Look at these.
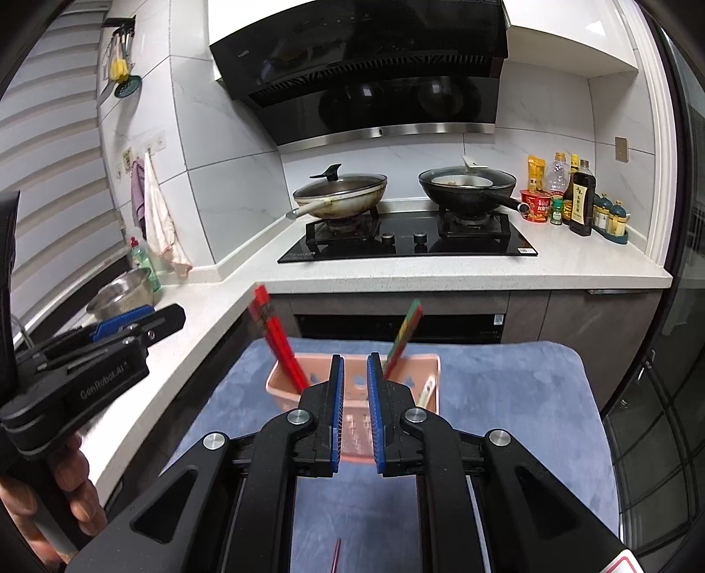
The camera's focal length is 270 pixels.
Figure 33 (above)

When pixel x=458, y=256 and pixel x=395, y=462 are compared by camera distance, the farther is pixel x=458, y=256.
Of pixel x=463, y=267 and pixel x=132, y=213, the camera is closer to pixel x=463, y=267.
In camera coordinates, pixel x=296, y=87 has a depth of 72.6 cm.
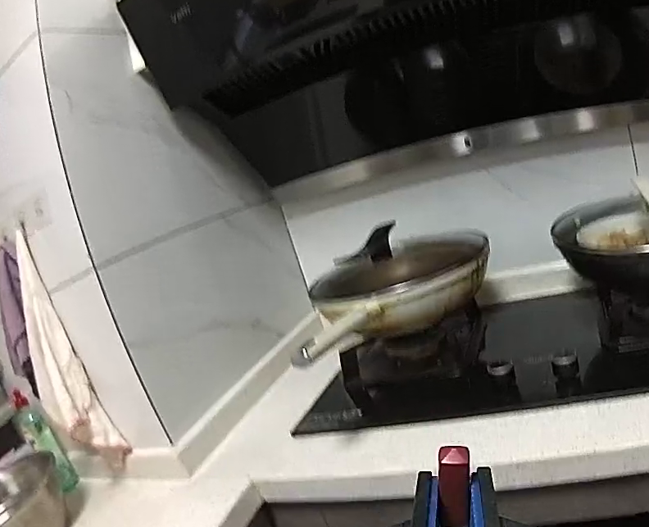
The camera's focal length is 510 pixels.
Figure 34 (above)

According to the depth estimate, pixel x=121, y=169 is 79.3 cm from the camera.
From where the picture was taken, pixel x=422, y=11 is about 73.5 cm away.
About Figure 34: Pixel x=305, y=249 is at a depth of 122.7 cm.
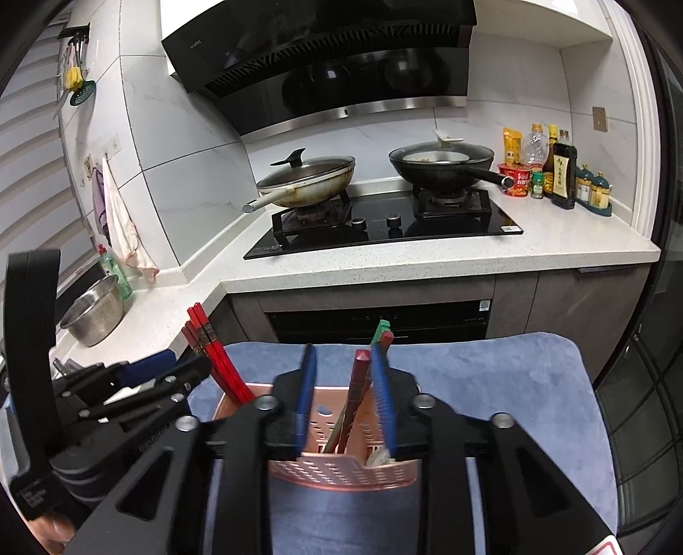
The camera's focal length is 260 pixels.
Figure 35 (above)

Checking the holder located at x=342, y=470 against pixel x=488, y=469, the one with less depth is pixel x=488, y=469.
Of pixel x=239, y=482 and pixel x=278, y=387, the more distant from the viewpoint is pixel x=278, y=387.
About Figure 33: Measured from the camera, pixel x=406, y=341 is 26.4 cm away.
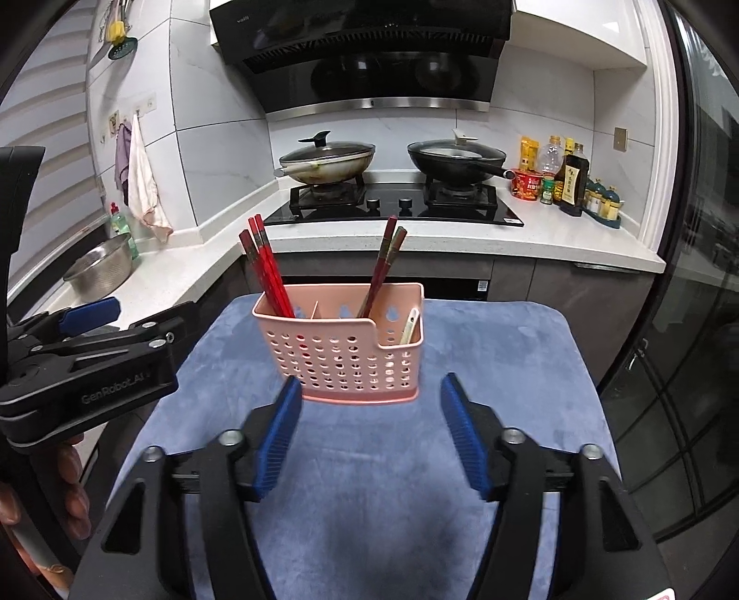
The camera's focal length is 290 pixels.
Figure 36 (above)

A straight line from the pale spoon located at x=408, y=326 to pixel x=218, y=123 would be 89.9 cm long.
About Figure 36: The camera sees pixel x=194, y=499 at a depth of 24.8 cm.
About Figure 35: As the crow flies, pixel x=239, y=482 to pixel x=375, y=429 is 24.3 cm.
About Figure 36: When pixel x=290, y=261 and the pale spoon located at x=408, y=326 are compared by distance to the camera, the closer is the pale spoon located at x=408, y=326.
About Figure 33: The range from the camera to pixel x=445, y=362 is 45.2 cm.
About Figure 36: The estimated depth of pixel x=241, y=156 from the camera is 86.3 cm.
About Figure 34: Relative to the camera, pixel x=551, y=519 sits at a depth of 52.5 cm.
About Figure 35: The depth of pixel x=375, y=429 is 25.7 cm.
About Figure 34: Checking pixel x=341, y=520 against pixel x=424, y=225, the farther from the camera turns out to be pixel x=424, y=225.
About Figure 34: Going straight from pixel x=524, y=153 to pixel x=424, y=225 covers 26.6 cm.
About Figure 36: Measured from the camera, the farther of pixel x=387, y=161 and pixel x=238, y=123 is pixel x=387, y=161.
